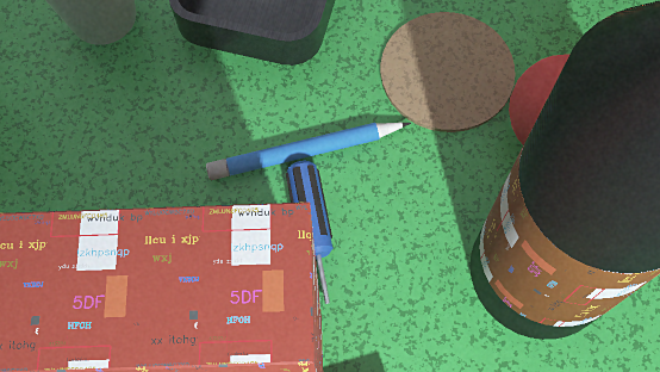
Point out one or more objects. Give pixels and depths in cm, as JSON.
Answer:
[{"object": "screwdriver", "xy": [312, 190], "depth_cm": 52.3}, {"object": "box", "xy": [112, 315], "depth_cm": 30.2}, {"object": "marker", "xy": [300, 149], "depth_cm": 54.3}]

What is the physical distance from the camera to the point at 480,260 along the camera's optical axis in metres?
0.486

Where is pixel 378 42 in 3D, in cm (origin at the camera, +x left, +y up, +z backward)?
(-3.4, 10.3, -58.5)

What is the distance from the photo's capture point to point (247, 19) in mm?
589

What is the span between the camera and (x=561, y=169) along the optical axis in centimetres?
32.1

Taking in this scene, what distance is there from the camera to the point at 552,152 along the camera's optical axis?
1.066ft

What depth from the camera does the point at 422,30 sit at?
22.95 inches

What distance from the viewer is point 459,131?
0.559 metres

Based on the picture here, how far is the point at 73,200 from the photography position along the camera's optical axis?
0.544 m

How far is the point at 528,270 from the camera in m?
0.413
